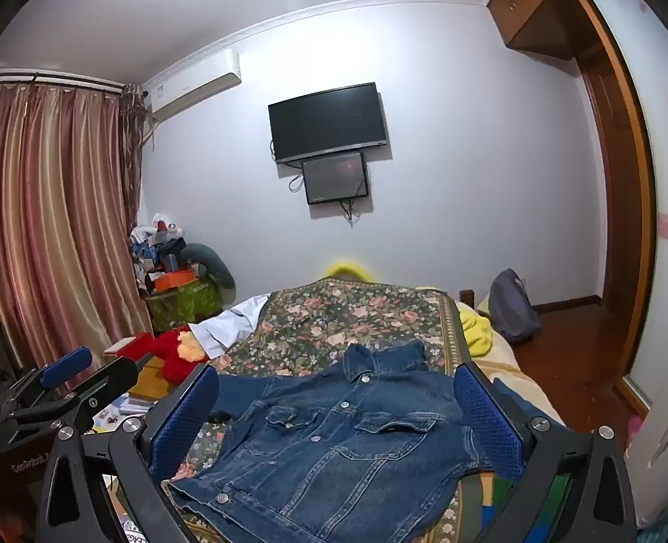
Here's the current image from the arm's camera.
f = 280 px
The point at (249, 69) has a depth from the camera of one hundred sixty-three centimetres.
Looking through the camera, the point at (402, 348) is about sixty-two centimetres away.
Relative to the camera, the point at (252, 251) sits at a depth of one hundred ninety-seven centimetres.
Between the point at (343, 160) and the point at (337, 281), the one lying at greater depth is the point at (343, 160).
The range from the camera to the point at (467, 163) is one hundred fifty-six centimetres.
